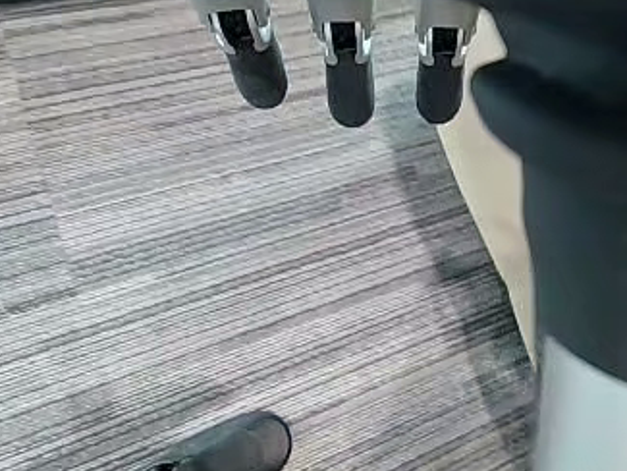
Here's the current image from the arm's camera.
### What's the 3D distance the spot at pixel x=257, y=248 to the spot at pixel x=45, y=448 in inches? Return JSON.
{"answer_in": 9.8}

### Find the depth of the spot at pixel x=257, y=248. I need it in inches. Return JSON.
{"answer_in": 24.2}

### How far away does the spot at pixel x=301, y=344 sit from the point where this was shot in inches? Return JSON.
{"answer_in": 23.3}

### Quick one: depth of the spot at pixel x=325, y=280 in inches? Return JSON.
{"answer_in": 24.2}

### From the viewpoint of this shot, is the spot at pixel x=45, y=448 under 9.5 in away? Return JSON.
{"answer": false}

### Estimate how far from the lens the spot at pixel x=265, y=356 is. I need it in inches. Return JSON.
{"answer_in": 23.0}

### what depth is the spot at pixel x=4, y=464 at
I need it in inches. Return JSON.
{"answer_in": 20.7}

